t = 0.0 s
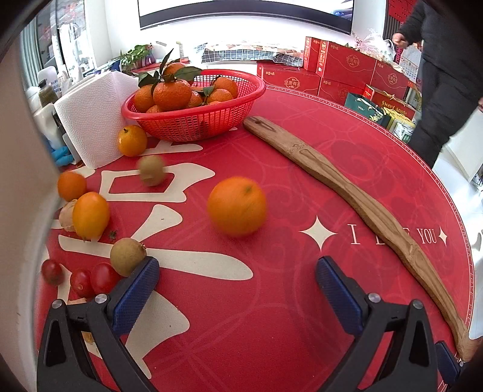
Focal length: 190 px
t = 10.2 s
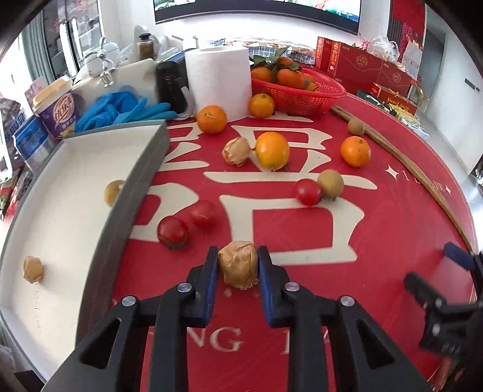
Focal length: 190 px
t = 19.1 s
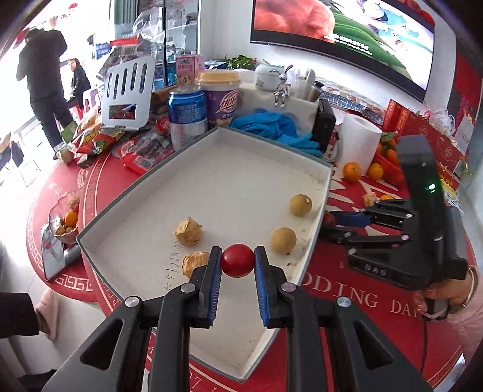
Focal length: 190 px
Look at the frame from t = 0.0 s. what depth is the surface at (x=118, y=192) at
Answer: 0.15 meters
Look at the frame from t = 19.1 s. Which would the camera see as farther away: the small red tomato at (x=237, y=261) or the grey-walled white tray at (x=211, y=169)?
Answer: the grey-walled white tray
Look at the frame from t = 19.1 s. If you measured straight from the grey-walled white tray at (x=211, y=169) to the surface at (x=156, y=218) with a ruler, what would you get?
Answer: 0.11 meters
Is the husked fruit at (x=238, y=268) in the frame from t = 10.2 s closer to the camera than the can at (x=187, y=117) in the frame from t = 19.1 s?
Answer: yes
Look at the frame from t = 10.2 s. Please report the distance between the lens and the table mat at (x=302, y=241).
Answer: 0.13 meters
